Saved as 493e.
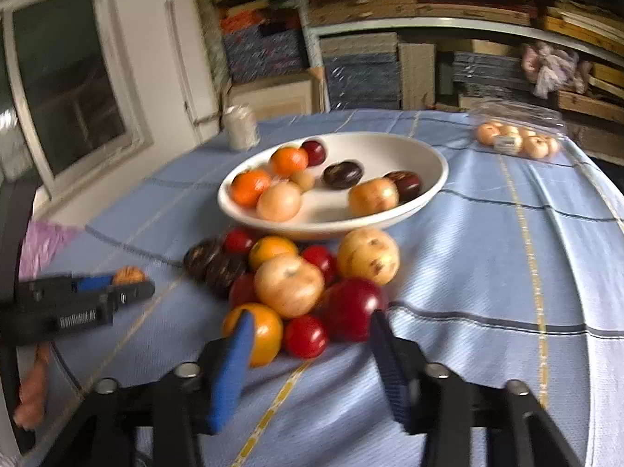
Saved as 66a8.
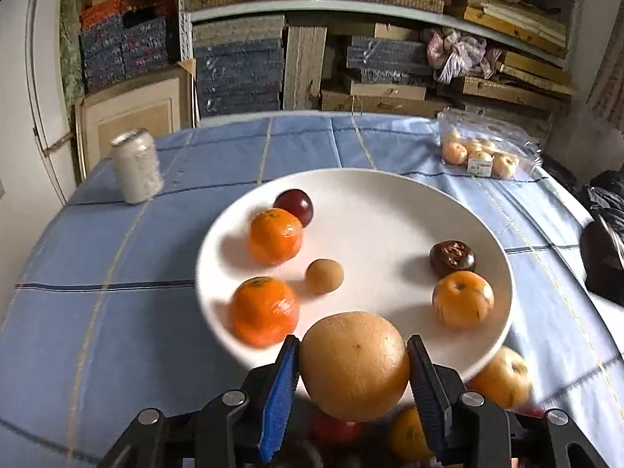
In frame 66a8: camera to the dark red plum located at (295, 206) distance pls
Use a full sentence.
The camera's distance to the dark red plum located at (295, 206) comes out to 261 mm.
